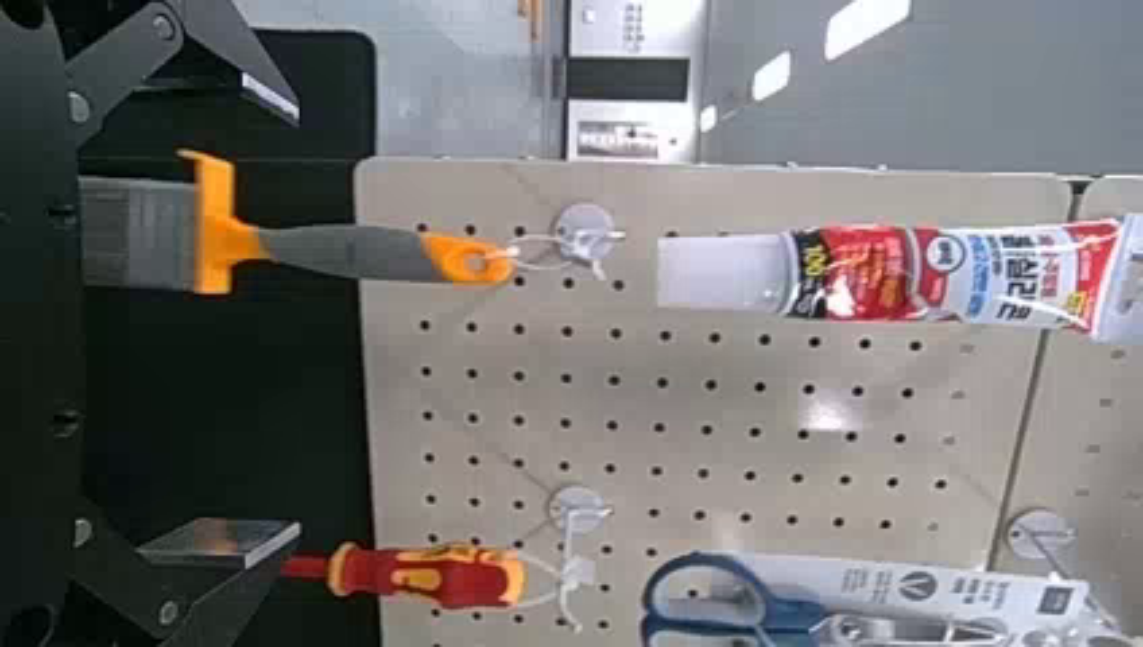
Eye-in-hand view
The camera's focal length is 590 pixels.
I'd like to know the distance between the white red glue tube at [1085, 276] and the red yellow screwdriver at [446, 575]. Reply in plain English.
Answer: In the real scene, the white red glue tube at [1085, 276] and the red yellow screwdriver at [446, 575] are separated by 31.5 centimetres, point to point.
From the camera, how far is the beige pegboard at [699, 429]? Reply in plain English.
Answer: From the lens, the beige pegboard at [699, 429] is about 35.6 centimetres away.
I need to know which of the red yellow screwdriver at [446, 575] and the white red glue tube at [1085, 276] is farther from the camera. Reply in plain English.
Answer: In terms of distance to the camera, between the red yellow screwdriver at [446, 575] and the white red glue tube at [1085, 276] the larger belongs to the red yellow screwdriver.
